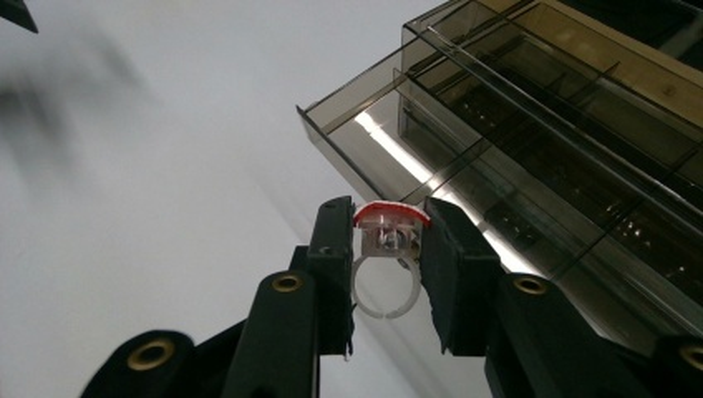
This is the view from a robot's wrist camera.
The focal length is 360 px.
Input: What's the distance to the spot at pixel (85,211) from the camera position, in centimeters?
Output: 29.4 centimeters
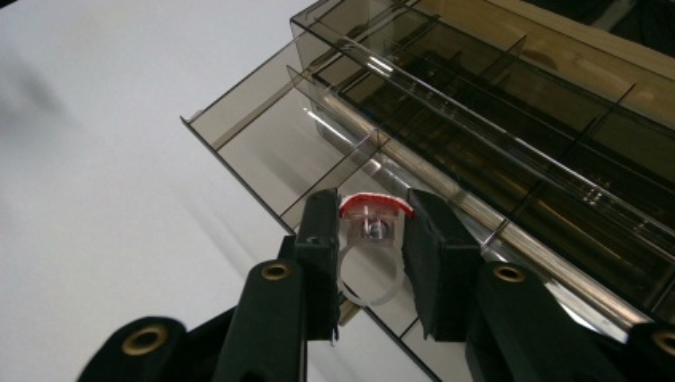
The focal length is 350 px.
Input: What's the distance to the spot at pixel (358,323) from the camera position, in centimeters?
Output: 20.6 centimeters
